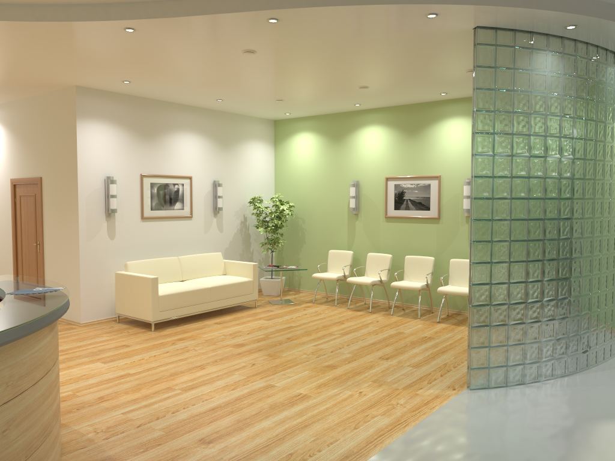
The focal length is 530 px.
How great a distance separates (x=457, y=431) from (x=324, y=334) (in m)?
3.12

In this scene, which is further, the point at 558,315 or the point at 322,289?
the point at 322,289

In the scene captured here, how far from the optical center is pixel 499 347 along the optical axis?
5.05 meters

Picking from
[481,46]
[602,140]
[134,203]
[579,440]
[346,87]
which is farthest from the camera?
[134,203]

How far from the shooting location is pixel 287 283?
34.5 feet

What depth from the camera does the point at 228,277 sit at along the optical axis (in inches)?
343

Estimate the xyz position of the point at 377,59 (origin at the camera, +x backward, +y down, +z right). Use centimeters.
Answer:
(-595, -191, 78)

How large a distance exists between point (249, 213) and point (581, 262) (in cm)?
609

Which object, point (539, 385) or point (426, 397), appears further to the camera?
point (539, 385)

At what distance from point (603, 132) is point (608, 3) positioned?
4.71ft

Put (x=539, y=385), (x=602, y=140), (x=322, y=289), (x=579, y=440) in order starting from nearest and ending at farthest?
(x=579, y=440) → (x=539, y=385) → (x=602, y=140) → (x=322, y=289)

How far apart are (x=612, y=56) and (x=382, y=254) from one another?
4453 mm

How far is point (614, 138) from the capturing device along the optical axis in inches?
226

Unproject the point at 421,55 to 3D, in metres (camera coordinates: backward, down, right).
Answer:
(-5.77, -1.90, 1.24)

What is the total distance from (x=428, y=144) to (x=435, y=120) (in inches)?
15.2

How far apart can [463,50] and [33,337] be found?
4.77 meters

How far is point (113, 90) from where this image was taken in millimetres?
7685

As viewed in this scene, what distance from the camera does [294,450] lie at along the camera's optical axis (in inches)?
150

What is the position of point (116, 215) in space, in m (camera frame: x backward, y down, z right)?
(-7.86, -0.22, -2.82)

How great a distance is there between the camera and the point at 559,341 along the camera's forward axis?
5322mm

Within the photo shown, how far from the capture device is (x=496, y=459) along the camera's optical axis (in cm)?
367

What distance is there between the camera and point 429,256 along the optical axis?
28.3 feet
